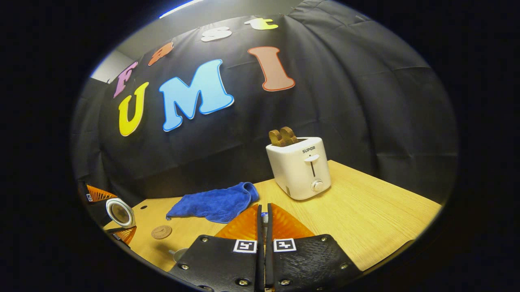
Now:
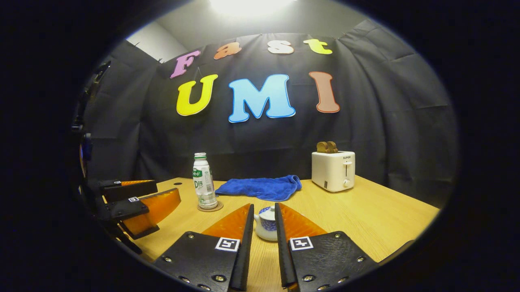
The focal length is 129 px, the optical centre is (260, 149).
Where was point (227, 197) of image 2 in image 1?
[177, 220]
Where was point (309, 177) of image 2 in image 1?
[273, 176]
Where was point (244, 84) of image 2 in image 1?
[173, 83]
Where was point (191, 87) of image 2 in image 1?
[127, 103]
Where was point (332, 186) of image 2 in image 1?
[297, 193]
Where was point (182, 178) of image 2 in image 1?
[149, 199]
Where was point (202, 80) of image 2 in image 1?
[136, 92]
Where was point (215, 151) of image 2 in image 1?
[161, 168]
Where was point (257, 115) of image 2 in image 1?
[190, 115]
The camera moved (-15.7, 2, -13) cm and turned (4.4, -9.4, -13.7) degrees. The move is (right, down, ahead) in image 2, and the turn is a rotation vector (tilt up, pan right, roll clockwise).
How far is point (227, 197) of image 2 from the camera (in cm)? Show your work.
Same point in image 1: (177, 220)
Lens distortion: too large to triangulate
Depth by eye ≈ 46.3 cm
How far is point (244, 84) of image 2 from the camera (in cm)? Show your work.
Same point in image 1: (173, 83)
Lens distortion: too large to triangulate
Depth by eye ≈ 66.7 cm
